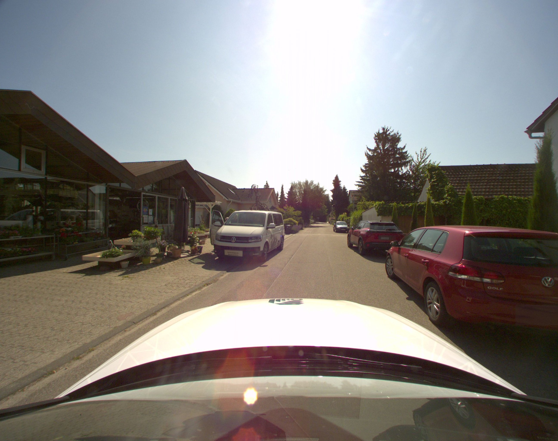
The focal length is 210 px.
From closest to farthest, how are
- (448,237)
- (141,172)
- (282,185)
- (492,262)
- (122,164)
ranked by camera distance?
(492,262), (448,237), (122,164), (141,172), (282,185)

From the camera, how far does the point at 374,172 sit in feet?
156

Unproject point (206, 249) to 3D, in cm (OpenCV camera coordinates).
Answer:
(-338, 133, 920)

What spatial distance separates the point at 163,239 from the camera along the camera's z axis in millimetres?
8354

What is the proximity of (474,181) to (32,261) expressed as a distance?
2172 centimetres

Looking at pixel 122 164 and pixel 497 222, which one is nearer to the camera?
pixel 497 222

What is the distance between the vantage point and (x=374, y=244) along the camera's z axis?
28.3 feet

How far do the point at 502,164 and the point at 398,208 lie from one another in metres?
8.70

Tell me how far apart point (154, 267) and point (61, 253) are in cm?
438

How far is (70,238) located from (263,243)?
21.6 feet

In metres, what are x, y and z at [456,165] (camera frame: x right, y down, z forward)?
(12.58, -3.87, 15.13)

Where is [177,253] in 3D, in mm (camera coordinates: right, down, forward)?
(-3857, 1224, 7628)

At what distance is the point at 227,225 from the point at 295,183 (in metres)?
46.2

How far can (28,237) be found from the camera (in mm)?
6684

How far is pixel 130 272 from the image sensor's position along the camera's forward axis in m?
5.60

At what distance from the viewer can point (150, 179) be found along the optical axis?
939cm

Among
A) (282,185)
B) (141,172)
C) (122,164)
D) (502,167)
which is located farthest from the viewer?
(282,185)

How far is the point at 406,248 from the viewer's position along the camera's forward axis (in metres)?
4.94

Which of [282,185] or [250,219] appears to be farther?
[282,185]

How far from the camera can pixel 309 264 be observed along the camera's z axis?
22.0 ft

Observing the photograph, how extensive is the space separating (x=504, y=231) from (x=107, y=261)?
29.7 ft

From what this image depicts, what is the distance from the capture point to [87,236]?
25.1ft

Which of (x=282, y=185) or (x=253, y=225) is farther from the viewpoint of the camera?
(x=282, y=185)
